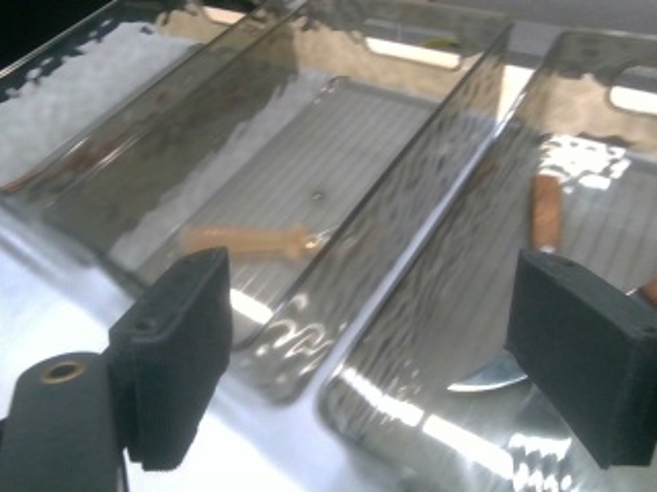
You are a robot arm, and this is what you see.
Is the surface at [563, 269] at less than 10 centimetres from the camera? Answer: Yes
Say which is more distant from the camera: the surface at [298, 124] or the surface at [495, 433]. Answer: The surface at [298, 124]
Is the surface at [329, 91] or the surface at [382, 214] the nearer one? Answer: The surface at [382, 214]
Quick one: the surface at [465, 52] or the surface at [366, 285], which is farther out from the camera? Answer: The surface at [465, 52]
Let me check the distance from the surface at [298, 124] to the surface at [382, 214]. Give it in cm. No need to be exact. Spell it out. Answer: Seventeen centimetres
